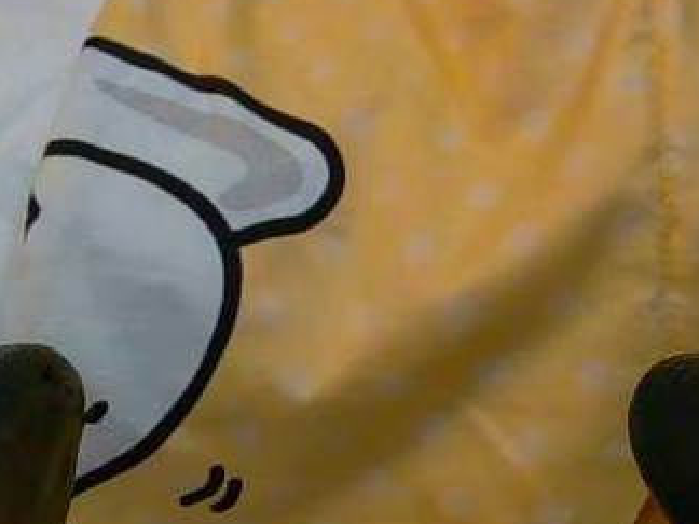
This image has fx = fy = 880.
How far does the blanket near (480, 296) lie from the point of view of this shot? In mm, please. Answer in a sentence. The z-distance from the camera to the blanket near (480, 296) is 254 mm.
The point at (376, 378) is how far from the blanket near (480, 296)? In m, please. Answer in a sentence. The actual distance between the blanket near (480, 296) and the point at (376, 378) is close to 0.04 m.
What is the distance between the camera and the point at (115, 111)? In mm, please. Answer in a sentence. In this image, the depth of the point at (115, 111) is roughly 275 mm.
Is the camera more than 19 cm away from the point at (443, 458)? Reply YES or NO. YES
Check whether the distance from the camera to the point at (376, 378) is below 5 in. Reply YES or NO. NO
